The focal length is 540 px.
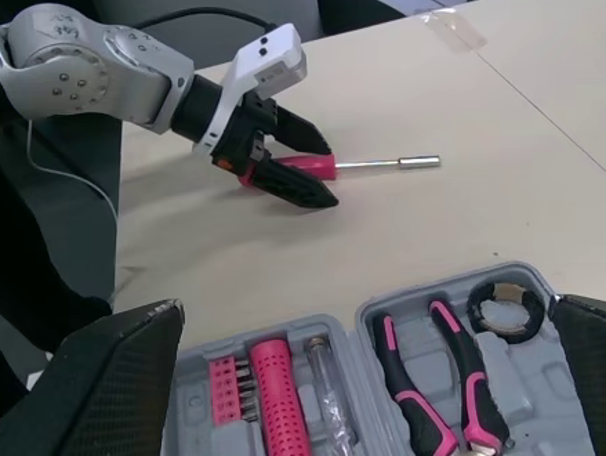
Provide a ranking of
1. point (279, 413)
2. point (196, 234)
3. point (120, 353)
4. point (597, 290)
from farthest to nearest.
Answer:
point (196, 234), point (597, 290), point (279, 413), point (120, 353)

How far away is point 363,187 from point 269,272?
11.4cm

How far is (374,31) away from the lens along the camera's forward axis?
68.3cm

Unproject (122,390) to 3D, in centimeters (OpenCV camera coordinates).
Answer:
(-2.4, 2.2, 7.1)

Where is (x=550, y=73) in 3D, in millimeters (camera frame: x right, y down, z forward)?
(245, -152, 541)

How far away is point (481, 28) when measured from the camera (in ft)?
2.105

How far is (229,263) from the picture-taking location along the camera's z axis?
412mm

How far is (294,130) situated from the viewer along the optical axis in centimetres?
46.0

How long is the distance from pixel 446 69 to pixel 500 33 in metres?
0.100

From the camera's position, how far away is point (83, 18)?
37.1 centimetres

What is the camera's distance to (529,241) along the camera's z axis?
0.378 metres

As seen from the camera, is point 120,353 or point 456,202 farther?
point 456,202

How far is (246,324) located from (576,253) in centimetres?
22.8

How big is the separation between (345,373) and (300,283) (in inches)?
3.79

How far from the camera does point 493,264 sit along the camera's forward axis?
1.113 feet

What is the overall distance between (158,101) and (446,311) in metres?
0.250

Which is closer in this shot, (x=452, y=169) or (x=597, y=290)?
(x=597, y=290)

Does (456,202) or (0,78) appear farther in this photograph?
(456,202)

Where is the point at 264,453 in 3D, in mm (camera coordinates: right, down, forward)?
(-20, 119, 279)

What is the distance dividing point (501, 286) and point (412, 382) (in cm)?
8.8

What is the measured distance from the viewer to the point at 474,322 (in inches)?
12.67

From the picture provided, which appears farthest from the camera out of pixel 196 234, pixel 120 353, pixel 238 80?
pixel 196 234

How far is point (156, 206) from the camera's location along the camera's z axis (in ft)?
1.590
